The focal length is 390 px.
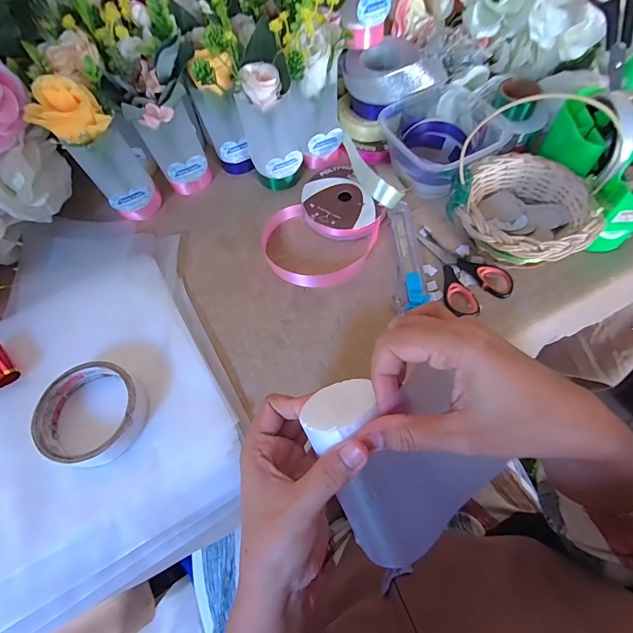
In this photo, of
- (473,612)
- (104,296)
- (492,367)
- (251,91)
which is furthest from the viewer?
(104,296)

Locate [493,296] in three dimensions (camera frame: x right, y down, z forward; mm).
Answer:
(173, -19, 382)

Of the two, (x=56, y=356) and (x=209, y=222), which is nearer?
(x=56, y=356)

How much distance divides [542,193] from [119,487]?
492mm

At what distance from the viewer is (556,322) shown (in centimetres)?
40.2

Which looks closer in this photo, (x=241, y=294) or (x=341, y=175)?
(x=241, y=294)

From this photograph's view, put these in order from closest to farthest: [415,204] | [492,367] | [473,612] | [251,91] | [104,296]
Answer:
[492,367] < [473,612] < [251,91] < [104,296] < [415,204]

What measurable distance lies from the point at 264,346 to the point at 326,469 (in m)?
0.188

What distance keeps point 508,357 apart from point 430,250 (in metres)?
0.235

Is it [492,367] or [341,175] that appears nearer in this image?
[492,367]

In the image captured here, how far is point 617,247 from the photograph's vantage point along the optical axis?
0.400m

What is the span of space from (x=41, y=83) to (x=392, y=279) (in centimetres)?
36.3

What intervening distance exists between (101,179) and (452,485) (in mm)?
441

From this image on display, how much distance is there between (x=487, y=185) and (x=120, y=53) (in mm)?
402

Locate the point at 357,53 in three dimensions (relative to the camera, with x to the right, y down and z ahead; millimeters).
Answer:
(47, -298, 443)

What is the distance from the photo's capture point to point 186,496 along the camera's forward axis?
1.030ft

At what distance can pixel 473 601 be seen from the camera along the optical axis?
0.289m

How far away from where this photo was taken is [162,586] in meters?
0.706

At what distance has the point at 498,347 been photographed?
0.204 meters

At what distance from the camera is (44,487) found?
0.325m

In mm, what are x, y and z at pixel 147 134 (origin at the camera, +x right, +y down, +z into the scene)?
(-180, -193, 414)

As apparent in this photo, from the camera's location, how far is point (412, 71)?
413 millimetres

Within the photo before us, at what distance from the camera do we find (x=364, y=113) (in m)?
0.465
